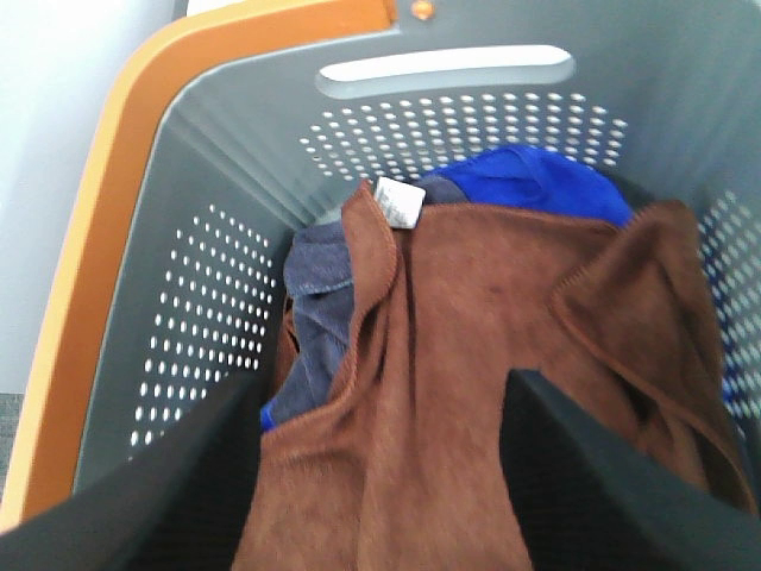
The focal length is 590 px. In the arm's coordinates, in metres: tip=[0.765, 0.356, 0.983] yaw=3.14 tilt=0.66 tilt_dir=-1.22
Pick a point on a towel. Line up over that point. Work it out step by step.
Towel: at (477, 393)
Spot straight below the gripper: (458, 411)
Gap right in the image: about 0.009 m
Gap up in the image: about 0.008 m
Image right, in the arm's axes = (cos(yaw), sin(yaw)) = (cos(3.14), sin(3.14)) = (-1.000, 0.002)
Image up, in the arm's axes = (-sin(yaw), cos(yaw)) = (-0.002, -1.000)
Move = gap right * image right + gap up * image up = 0.009 * (-1.000, 0.002) + 0.008 * (-0.002, -1.000) = (-0.009, -0.008) m
Target = tip + move = (0.765, 0.356) + (-0.009, -0.008) = (0.756, 0.348) m
Length of the move = sqrt((-0.009)^2 + (-0.008)^2) = 0.012 m
Lined up before the move (within 0.02 m)? 0.012 < 0.02, so yes
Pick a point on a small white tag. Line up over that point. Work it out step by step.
Small white tag: at (400, 202)
Spot straight below the gripper: (458, 411)
Gap right in the image: about -0.031 m
Gap up in the image: about 0.112 m
Image right, in the arm's axes = (cos(yaw), sin(yaw)) = (cos(3.14), sin(3.14)) = (-1.000, 0.002)
Image up, in the arm's axes = (-sin(yaw), cos(yaw)) = (-0.002, -1.000)
Move = gap right * image right + gap up * image up = -0.031 * (-1.000, 0.002) + 0.112 * (-0.002, -1.000) = (0.031, -0.112) m
Target = tip + move = (0.765, 0.356) + (0.031, -0.112) = (0.796, 0.244) m
Length of the move = sqrt(0.031^2 + (-0.112)^2) = 0.116 m
Lined up before the move (within 0.02 m)? 0.116 >= 0.02, so no
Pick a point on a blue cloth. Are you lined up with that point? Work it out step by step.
Blue cloth: at (547, 179)
Spot straight below the gripper: (458, 411)
Gap right in the image: about 0.049 m
Gap up in the image: about 0.123 m
Image right, in the arm's axes = (cos(yaw), sin(yaw)) = (cos(3.14), sin(3.14)) = (-1.000, 0.002)
Image up, in the arm's axes = (-sin(yaw), cos(yaw)) = (-0.002, -1.000)
Move = gap right * image right + gap up * image up = 0.049 * (-1.000, 0.002) + 0.123 * (-0.002, -1.000) = (-0.049, -0.123) m
Target = tip + move = (0.765, 0.356) + (-0.049, -0.123) = (0.716, 0.233) m
Length of the move = sqrt((-0.049)^2 + (-0.123)^2) = 0.132 m
Lined up (within 0.02 m)? 0.132 >= 0.02, so no
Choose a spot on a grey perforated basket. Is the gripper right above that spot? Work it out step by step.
Grey perforated basket: at (213, 238)
Spot straight below the gripper: (458, 411)
Gap right in the image: about -0.124 m
Gap up in the image: about 0.087 m
Image right, in the arm's axes = (cos(yaw), sin(yaw)) = (cos(3.14), sin(3.14)) = (-1.000, 0.002)
Image up, in the arm's axes = (-sin(yaw), cos(yaw)) = (-0.002, -1.000)
Move = gap right * image right + gap up * image up = -0.124 * (-1.000, 0.002) + 0.087 * (-0.002, -1.000) = (0.124, -0.087) m
Target = tip + move = (0.765, 0.356) + (0.124, -0.087) = (0.889, 0.269) m
Length of the move = sqrt(0.124^2 + (-0.087)^2) = 0.151 m
Lined up (within 0.02 m)? 0.151 >= 0.02, so no
